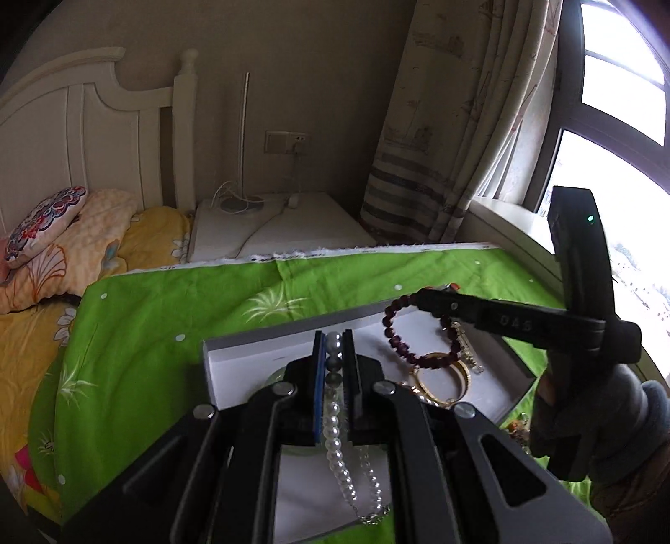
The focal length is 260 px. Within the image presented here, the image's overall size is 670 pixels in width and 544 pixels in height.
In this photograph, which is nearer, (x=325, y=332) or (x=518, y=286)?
(x=325, y=332)

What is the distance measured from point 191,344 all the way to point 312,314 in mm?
133

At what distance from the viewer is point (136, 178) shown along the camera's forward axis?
65.6 cm

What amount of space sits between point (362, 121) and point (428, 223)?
0.505m

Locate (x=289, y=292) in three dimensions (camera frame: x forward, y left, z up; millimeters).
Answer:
(297, 51, -20)

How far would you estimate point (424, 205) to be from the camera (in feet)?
2.563

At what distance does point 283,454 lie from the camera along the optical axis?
0.152 metres

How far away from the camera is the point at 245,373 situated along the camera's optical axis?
0.202 meters

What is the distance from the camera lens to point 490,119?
0.455m

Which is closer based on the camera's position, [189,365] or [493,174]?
[189,365]

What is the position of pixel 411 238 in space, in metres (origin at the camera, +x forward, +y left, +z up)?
(0.838, -0.264, 0.124)

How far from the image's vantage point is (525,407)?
199mm

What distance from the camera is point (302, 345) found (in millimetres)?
238

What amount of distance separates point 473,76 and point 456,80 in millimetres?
62

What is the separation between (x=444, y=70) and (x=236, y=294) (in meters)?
0.835

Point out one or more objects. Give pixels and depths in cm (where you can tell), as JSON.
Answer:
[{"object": "white pearl necklace", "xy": [337, 440]}, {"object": "gold bangle", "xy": [444, 385]}, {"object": "grey-rimmed white tray", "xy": [251, 339], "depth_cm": 21.2}, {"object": "bracelet", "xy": [394, 335]}]

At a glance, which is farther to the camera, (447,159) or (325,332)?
(447,159)

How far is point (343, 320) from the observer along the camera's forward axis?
0.831 ft
